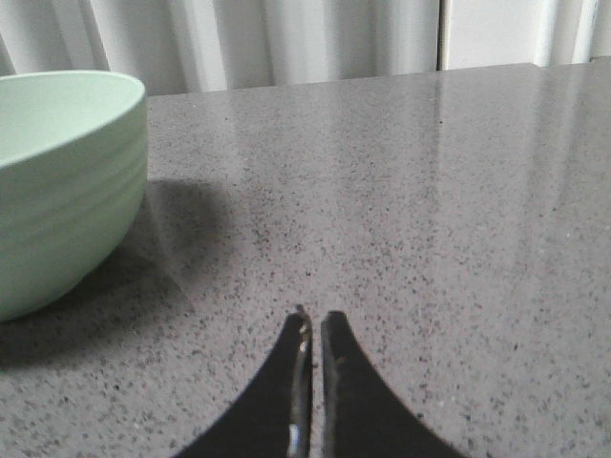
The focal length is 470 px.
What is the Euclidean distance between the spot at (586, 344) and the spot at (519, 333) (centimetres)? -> 2.6 centimeters
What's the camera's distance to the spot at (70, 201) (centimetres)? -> 20.3 centimeters
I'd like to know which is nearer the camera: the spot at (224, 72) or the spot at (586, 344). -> the spot at (586, 344)
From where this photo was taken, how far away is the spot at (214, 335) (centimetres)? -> 22.4 centimeters
